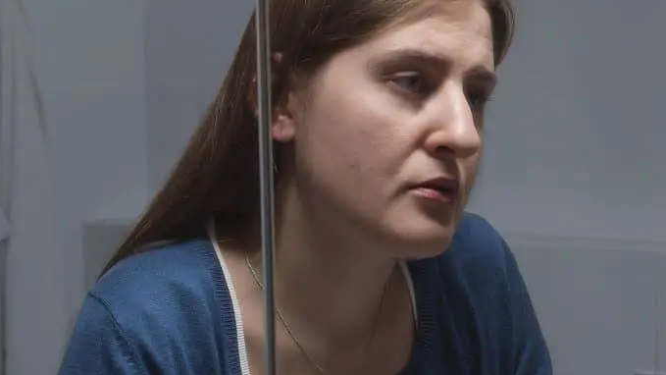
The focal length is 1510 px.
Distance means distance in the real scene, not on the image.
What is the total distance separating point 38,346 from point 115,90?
20 centimetres

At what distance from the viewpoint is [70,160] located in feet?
3.86

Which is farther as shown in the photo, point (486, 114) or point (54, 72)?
point (486, 114)

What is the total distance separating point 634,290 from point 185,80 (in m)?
0.55

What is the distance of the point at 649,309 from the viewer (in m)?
1.54

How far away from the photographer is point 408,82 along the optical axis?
1.33 m

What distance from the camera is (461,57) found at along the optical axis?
1.38 m

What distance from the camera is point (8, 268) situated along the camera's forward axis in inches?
45.5

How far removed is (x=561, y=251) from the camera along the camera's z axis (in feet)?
4.83

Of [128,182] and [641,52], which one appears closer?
[128,182]

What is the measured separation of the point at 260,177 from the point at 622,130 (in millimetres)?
435

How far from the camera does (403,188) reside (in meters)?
1.36

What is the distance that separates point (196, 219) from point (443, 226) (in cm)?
26

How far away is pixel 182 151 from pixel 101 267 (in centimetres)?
11

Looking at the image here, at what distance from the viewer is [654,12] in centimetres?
155

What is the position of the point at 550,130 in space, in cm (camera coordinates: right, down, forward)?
(21, -6, 147)

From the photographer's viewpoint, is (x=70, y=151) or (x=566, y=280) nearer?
(x=70, y=151)

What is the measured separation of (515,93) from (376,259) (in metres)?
0.22

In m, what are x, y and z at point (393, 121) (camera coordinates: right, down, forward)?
(0.05, -0.06, 1.33)

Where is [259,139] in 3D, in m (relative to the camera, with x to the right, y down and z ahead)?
(-0.06, -0.04, 1.28)

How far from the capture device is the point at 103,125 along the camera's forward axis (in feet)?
3.90
